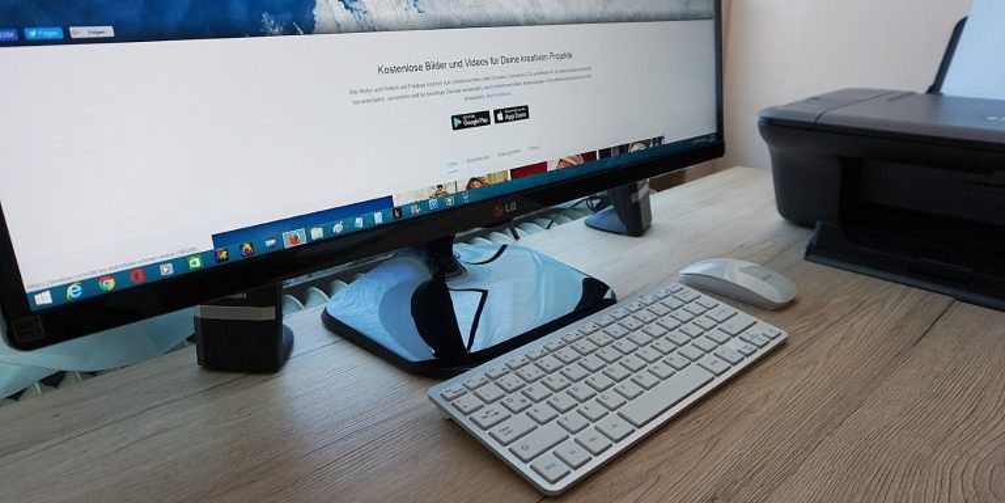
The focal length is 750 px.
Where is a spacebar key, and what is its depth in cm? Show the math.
Position in the image: (665, 396)
Edge pixels: (626, 419), (707, 371)
Apparent size = √((707 - 626)² + (419 - 371)²) = 94 px
Actual size ≈ 6.6 cm
Depth = focal length × actual size / apparent size = 750 × 6.6 / 94 = 52.7 cm
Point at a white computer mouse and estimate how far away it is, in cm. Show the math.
Position in the image: (741, 282)
Edge pixels: (682, 269), (794, 294)
Apparent size = √((794 - 682)² + (294 - 269)²) = 115 px
Actual size ≈ 10.7 cm
Depth = focal length × actual size / apparent size = 750 × 10.7 / 115 = 69.8 cm
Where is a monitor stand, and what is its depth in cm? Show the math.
Position in the image: (461, 304)
Edge pixels: (325, 320), (610, 288)
Apparent size = √((610 - 325)² + (320 - 288)²) = 287 px
Actual size ≈ 25.4 cm
Depth = focal length × actual size / apparent size = 750 × 25.4 / 287 = 66.4 cm
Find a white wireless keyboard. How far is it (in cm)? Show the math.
Position in the image: (602, 383)
Edge pixels: (471, 432), (783, 330)
Apparent size = √((783 - 471)² + (432 - 330)²) = 328 px
Actual size ≈ 23.4 cm
Depth = focal length × actual size / apparent size = 750 × 23.4 / 328 = 53.5 cm
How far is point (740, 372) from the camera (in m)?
0.568
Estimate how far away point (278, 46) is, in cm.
50.0
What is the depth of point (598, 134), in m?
0.682
